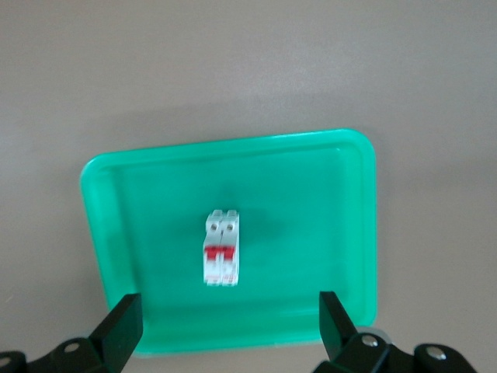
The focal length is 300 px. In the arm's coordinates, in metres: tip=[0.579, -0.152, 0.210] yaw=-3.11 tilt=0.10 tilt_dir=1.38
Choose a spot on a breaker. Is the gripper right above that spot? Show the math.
Breaker: pixel (220, 248)
Spot straight below the gripper: (243, 199)
Offset right in the image ≈ -0.022 m
Offset up in the image ≈ -0.036 m
Image right, in the arm's axes = (cos(yaw), sin(yaw)) = (cos(-3.11), sin(-3.11)) = (-1.000, -0.032)
Image up, in the arm's axes = (-sin(yaw), cos(yaw)) = (0.032, -1.000)
Move = offset right × image right + offset up × image up = -0.022 × (-1.000, -0.032) + (-0.036) × (0.032, -1.000) = (0.021, 0.037) m
Goal = tip + move = (0.579, -0.152) + (0.021, 0.037) = (0.600, -0.115) m
Distance to move = √(0.021² + 0.037²) = 0.043 m
Lined up (within 0.02 m)? 0.043 ≥ 0.02, so no
